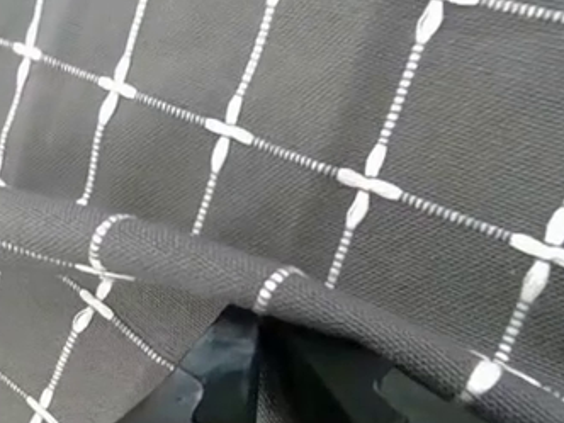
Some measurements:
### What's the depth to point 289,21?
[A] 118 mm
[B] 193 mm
A

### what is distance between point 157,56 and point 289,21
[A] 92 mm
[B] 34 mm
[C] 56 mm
B

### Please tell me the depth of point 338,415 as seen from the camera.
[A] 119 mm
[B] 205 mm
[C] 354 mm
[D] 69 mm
D

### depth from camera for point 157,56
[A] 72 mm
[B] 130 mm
B

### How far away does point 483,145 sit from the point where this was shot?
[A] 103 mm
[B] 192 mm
A

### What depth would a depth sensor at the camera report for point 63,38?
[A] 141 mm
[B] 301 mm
A

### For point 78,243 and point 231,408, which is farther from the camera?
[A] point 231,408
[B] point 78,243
B

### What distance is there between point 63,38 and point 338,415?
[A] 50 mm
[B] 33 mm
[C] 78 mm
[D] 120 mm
D

